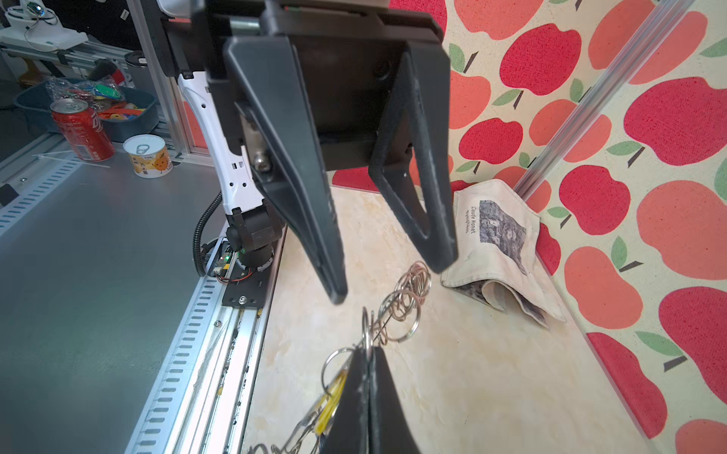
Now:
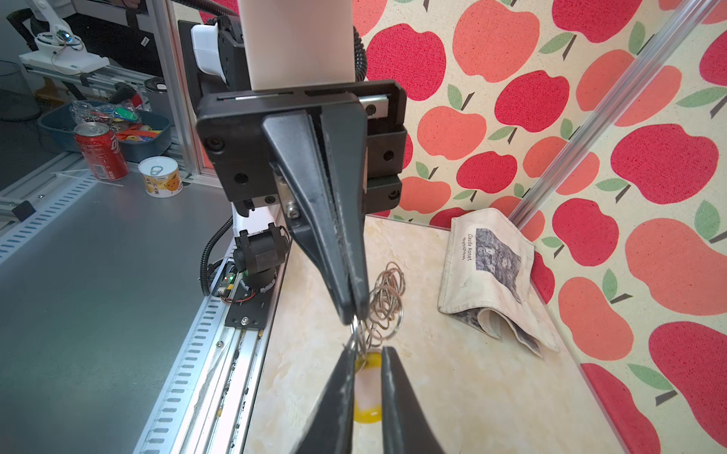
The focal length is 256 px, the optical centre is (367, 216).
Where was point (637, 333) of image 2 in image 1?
[647, 300]
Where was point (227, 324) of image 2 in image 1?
[225, 303]
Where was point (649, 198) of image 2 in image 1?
[664, 160]
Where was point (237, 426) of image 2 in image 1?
[239, 403]
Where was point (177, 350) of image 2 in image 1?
[173, 331]
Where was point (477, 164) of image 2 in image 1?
[481, 132]
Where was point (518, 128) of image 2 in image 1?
[525, 91]
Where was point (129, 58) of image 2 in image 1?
[109, 34]
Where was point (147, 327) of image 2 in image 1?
[142, 308]
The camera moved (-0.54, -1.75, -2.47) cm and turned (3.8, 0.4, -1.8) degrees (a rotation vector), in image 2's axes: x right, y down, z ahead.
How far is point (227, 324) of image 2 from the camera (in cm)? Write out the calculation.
In image 1: (225, 303)
Lens distortion: small
With the camera's turn undone = (225, 303) rotated by (-3.8, -0.4, 1.8) degrees = (216, 318)
Disparity in x = 216 - 227 = -11 px
Pixels from centre = 216 - 367 = -151 px
Depth = (focal length × move right - pixels from centre × move ahead) / disparity = (256 × (-0.54) - (-151) × (-2.47)) / (-11) = (-138.24 - 372.97) / (-11) = -511.21 / (-11) = 46.5 cm
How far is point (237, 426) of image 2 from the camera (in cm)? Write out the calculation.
In image 1: (239, 403)
Lens distortion: small, but non-square pixels can throw off triangulation
Estimated depth ≈ 38.0 cm
